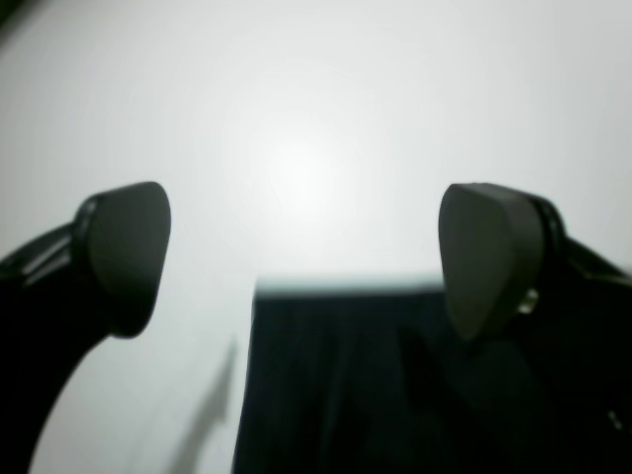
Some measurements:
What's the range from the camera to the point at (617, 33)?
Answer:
279 mm
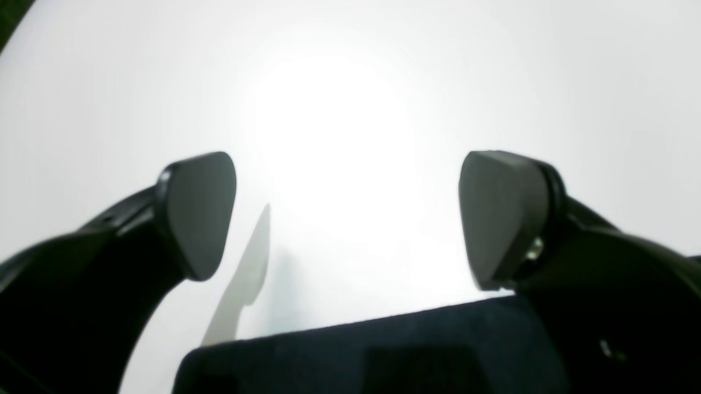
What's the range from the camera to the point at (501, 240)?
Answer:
71 mm
